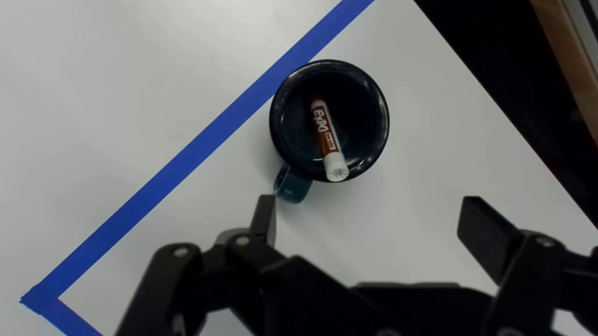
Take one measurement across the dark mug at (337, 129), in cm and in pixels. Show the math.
True size ≈ 10.2 cm
Edges: (271, 134), (388, 126)
Size in pixels = √((388 − 271)² + (134 − 126)²) = 117 px
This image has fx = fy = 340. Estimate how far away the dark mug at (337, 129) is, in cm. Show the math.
Distance from the camera = focal length × true size ÷ size in pixels = 340 × 10.2 ÷ 117 = 29.6 cm
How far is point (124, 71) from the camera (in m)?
0.355
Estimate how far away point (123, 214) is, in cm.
36.6
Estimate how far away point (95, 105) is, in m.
0.354
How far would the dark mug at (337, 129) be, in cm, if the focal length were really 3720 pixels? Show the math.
Distance from the camera = focal length × true size ÷ size in pixels = 3720 × 10.2 ÷ 117 = 324.3 cm
